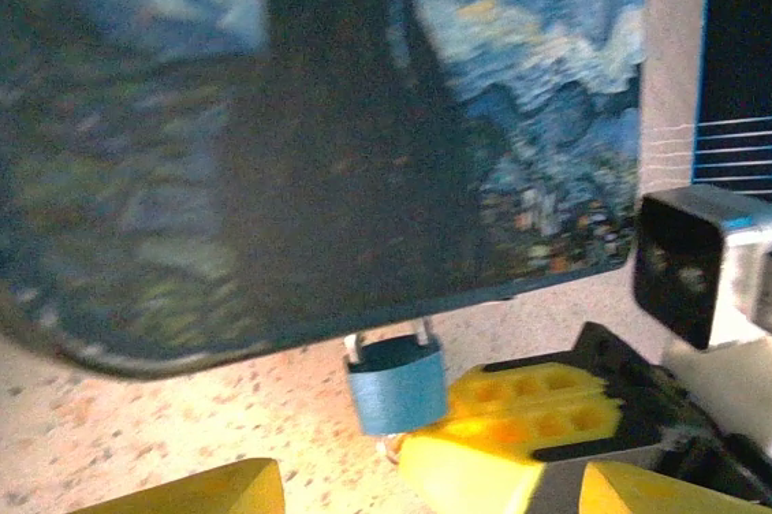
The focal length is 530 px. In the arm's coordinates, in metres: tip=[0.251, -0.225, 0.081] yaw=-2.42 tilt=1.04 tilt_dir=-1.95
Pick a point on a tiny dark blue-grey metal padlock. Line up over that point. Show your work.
Tiny dark blue-grey metal padlock: at (394, 373)
Spot straight below the gripper: (197, 417)
Offset right in the picture ≈ 0.027 m
Offset up in the picture ≈ 0.011 m
Picture right, in the arm's axes = (cos(yaw), sin(yaw)) = (cos(-2.42), sin(-2.42)) = (-0.751, -0.661)
Picture up, in the arm's axes = (-sin(yaw), cos(yaw)) = (0.661, -0.751)
Move = offset right × picture right + offset up × picture up = 0.027 × (-0.751, -0.661) + 0.011 × (0.661, -0.751) = (-0.013, -0.026) m
Target = tip + move = (0.251, -0.225) + (-0.013, -0.026) = (0.238, -0.251) m
Distance to move = √((-0.013)² + (-0.026)²) = 0.029 m
Lined up before the move (within 0.02 m)? 0.029 ≥ 0.02, so no
